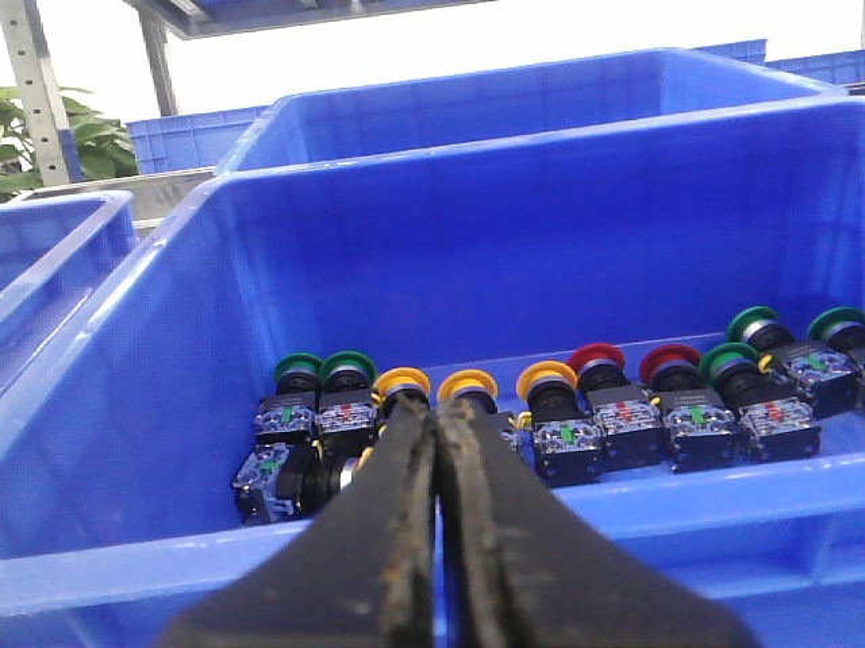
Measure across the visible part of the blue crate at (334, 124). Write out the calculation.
Physical size ≈ 42.9 cm
Opposite edges: (243, 136), (763, 70)
Size in pixels = sqrt((763 - 243)^2 + (136 - 70)^2) = 524 px
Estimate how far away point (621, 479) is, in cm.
37.1
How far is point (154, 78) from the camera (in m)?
1.835
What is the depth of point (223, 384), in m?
0.368
